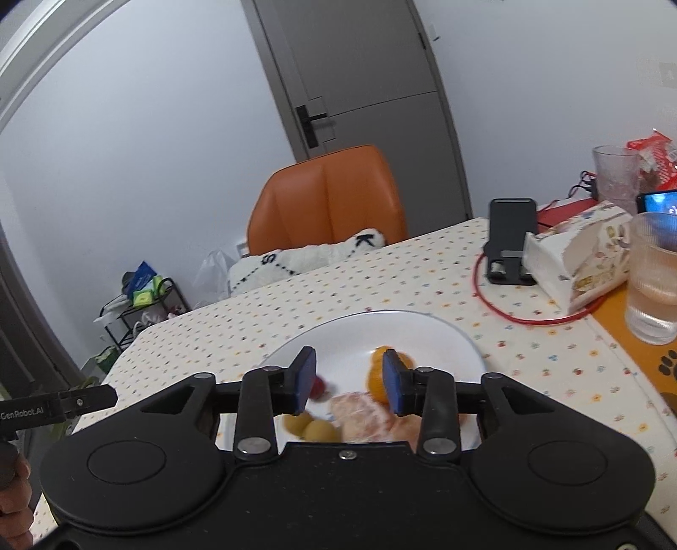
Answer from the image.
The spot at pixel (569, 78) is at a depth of 585 mm.
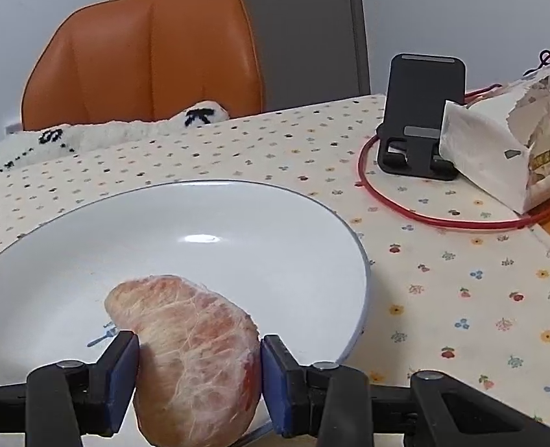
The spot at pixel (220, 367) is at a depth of 128 mm.
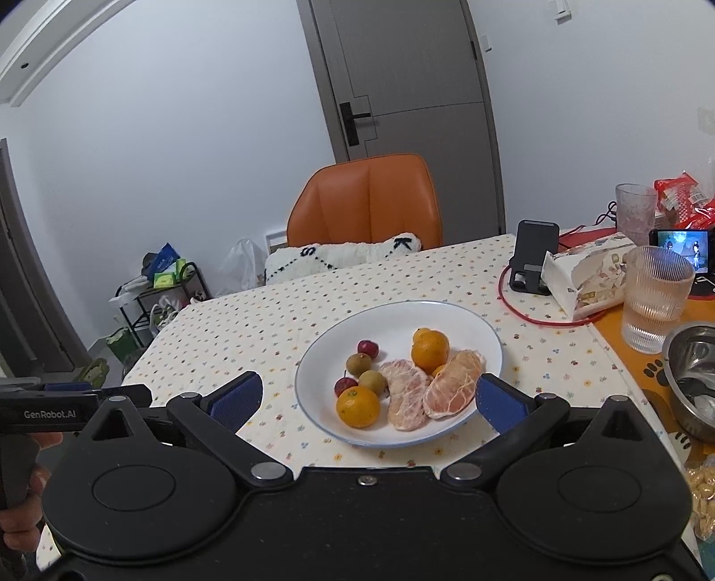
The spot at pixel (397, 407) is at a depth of 294 mm.
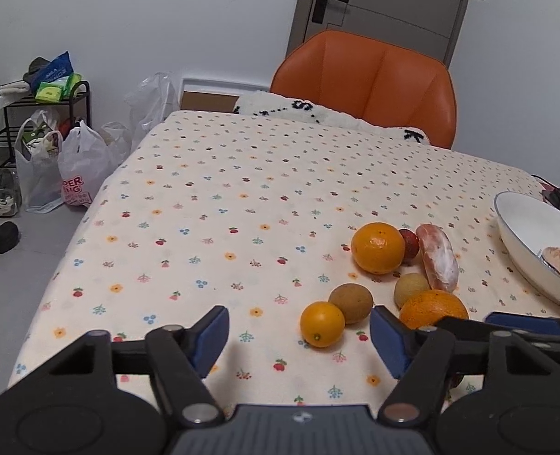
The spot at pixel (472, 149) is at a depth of 1440 mm.
